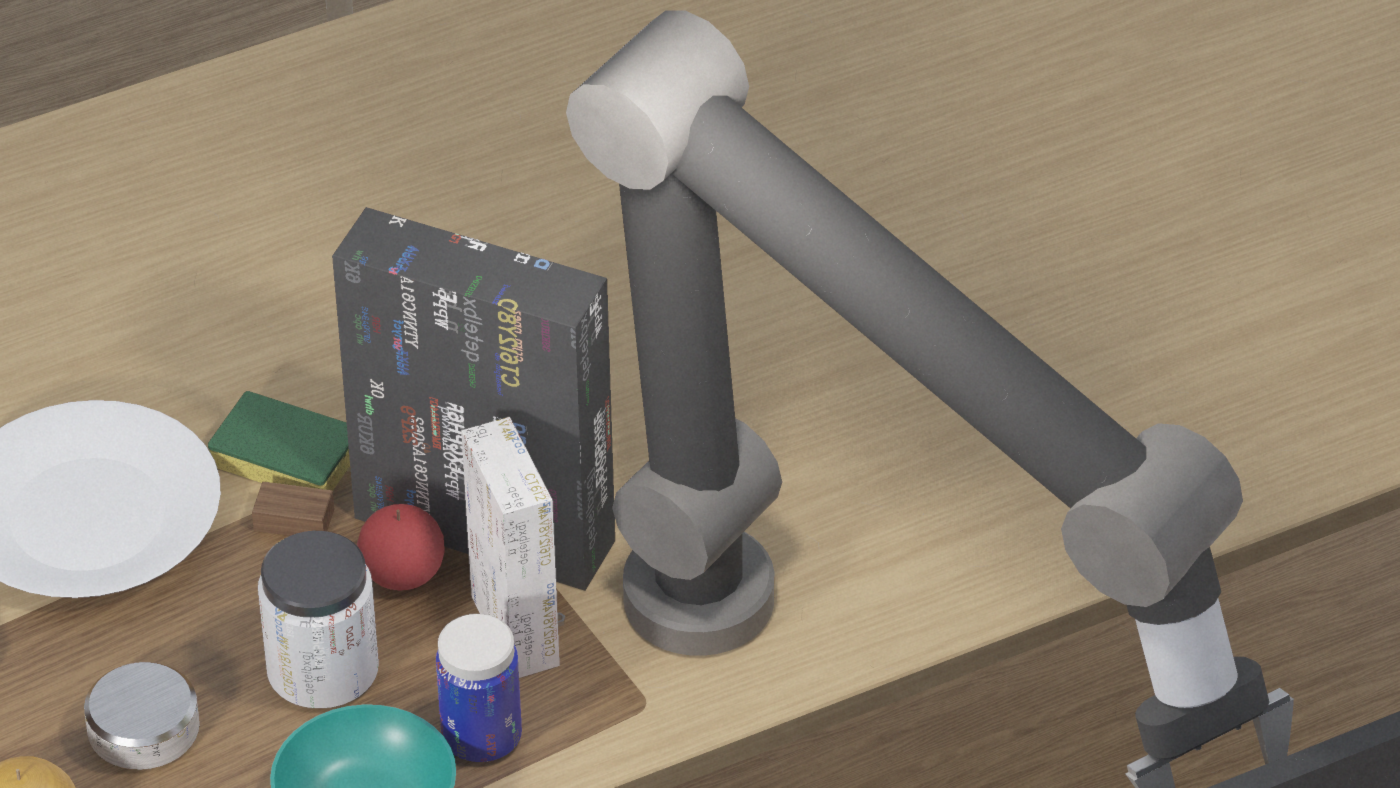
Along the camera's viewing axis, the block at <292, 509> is 3.9 m out.
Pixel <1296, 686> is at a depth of 4.6 m.
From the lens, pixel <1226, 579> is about 4.7 m away.
